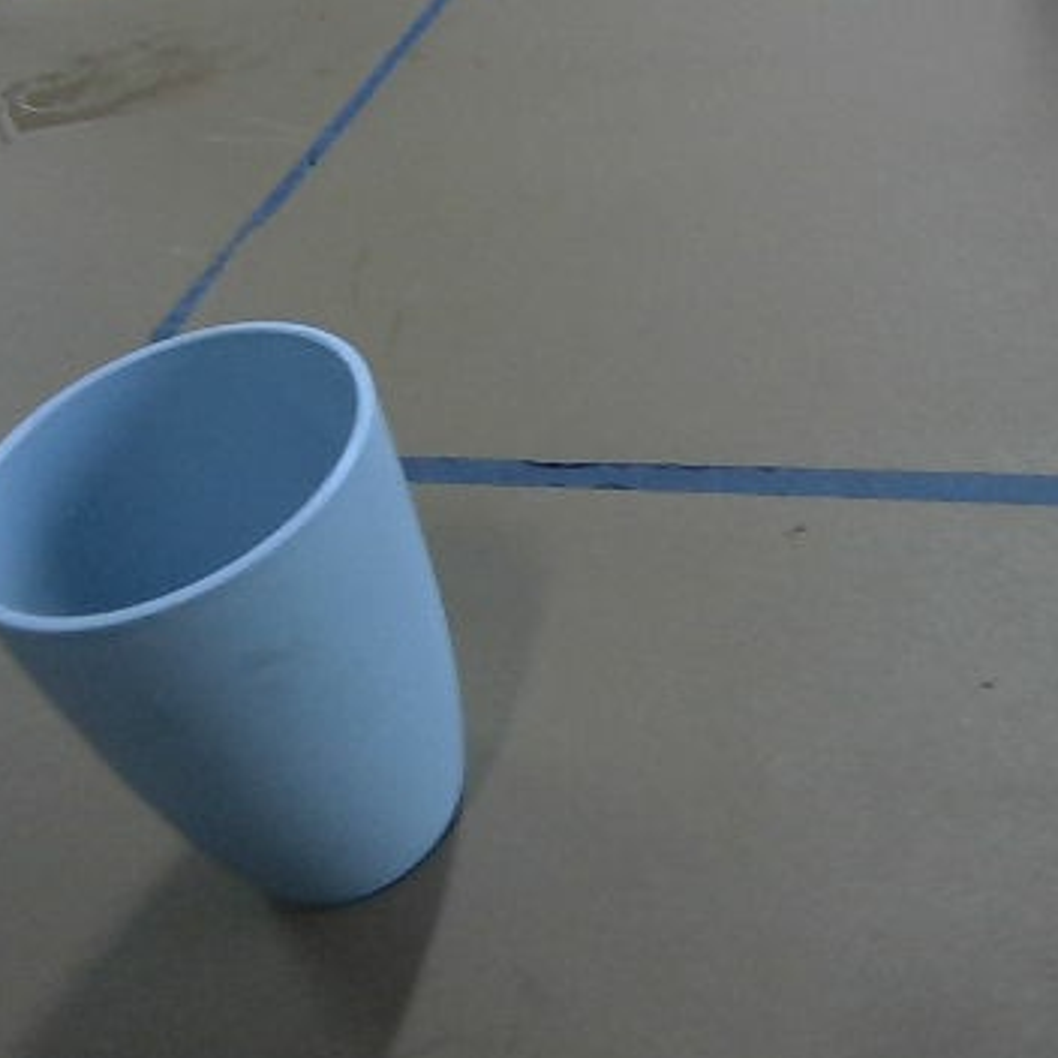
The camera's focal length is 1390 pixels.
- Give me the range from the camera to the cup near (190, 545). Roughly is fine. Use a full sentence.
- The estimated depth of the cup near (190, 545) from the camera is 0.29 metres.
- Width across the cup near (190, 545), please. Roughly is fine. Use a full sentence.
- To fit around the cup near (190, 545), the fingers should spread 0.07 metres.
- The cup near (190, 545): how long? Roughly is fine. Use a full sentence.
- The estimated length of the cup near (190, 545) is 0.12 metres.
